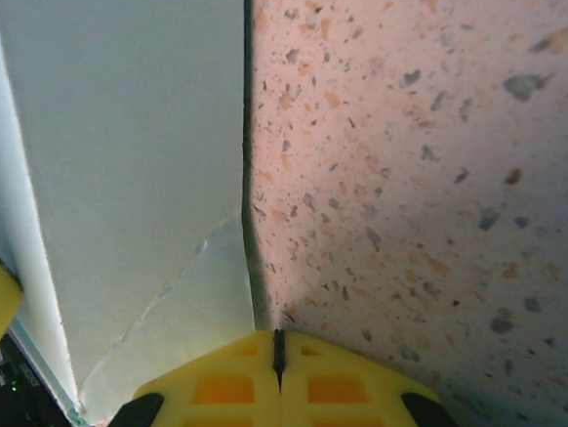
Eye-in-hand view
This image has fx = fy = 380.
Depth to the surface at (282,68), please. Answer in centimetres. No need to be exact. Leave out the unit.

7

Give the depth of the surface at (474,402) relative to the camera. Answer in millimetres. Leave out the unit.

65

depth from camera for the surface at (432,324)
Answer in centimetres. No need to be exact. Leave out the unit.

7

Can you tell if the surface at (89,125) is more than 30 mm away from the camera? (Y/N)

Y

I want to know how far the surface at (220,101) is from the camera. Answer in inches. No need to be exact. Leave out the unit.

3

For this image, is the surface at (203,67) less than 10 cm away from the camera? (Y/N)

Y

